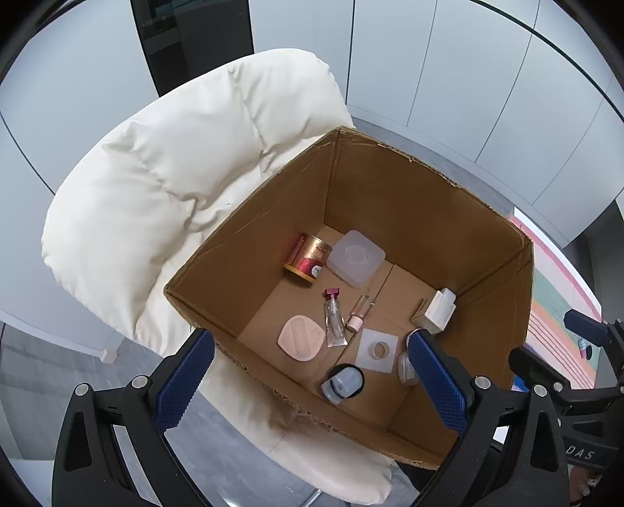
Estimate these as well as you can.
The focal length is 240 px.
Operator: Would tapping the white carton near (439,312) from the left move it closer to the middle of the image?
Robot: no
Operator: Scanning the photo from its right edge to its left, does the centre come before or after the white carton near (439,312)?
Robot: after
